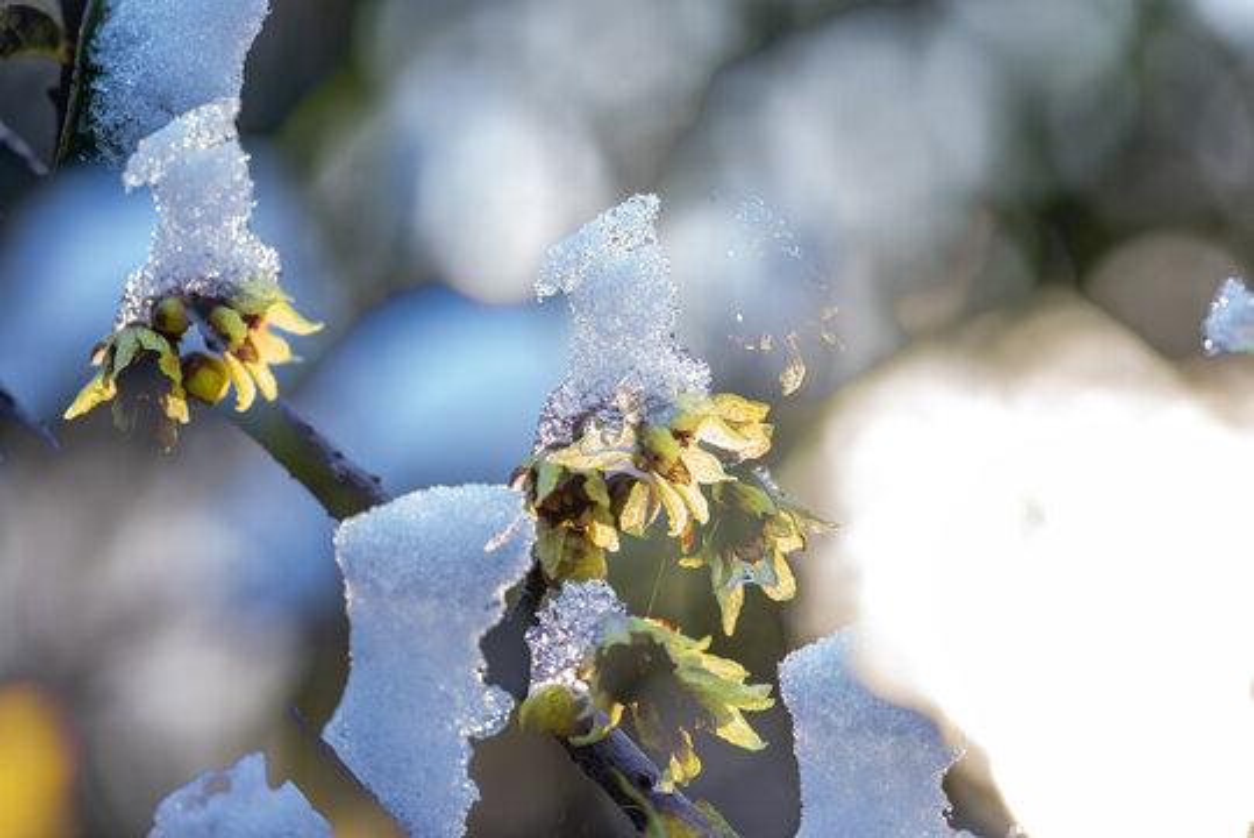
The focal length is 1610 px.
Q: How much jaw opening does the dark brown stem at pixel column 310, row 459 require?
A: 0.6 cm
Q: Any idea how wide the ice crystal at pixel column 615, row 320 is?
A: 1.9 cm
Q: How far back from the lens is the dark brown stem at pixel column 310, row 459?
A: 19.3 cm
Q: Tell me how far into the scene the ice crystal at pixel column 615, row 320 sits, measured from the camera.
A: 21.6 cm
